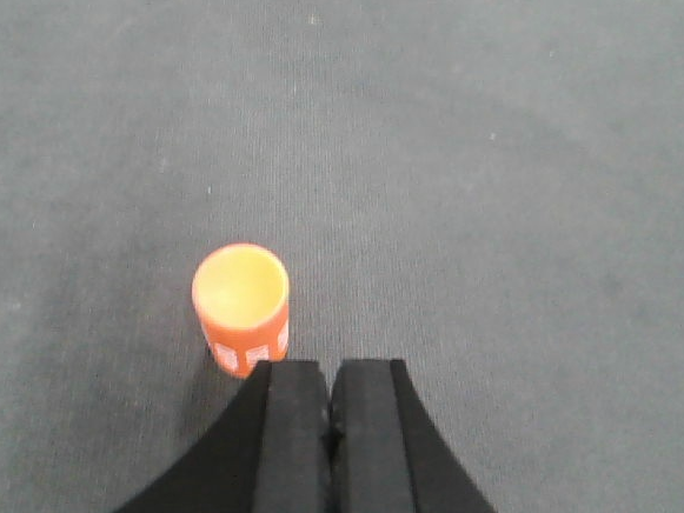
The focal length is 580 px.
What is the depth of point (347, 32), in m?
0.47
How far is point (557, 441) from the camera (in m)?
0.31
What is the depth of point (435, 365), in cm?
33.1
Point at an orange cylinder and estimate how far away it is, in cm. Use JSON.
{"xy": [240, 285], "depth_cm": 27.5}
